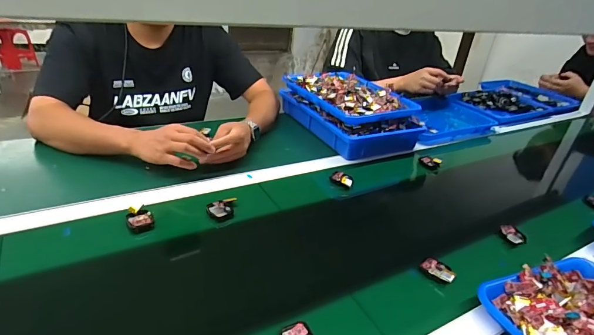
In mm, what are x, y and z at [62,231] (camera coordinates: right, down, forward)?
(-353, 97, 544)

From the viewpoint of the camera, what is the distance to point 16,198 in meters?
0.61

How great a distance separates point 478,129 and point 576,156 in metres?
1.15

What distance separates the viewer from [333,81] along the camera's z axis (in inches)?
40.23

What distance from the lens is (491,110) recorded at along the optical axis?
129.7 cm

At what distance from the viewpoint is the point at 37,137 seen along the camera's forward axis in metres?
0.74

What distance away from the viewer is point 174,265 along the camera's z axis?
100.3 cm

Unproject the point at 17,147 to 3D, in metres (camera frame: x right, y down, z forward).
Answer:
(-0.570, -0.040, 0.736)

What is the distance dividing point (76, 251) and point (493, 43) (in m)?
2.35

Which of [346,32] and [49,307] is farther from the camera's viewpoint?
[346,32]

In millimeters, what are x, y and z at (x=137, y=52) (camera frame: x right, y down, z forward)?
(-400, -288, 902)

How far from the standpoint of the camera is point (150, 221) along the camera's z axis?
576 millimetres

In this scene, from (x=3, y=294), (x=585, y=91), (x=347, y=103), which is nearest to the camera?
(x=3, y=294)

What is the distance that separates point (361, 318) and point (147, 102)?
77.5 cm

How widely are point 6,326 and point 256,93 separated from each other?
2.397ft

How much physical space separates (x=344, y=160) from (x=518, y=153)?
147.0 centimetres

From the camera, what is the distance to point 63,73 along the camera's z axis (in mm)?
800

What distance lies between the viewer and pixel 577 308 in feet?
1.51

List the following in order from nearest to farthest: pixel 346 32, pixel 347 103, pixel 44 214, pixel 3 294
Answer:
1. pixel 44 214
2. pixel 3 294
3. pixel 347 103
4. pixel 346 32

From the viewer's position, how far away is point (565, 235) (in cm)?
66.8

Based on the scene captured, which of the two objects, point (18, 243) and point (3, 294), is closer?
point (18, 243)

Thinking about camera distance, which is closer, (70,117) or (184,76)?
(70,117)

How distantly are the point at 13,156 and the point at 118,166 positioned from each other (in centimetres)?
19.9
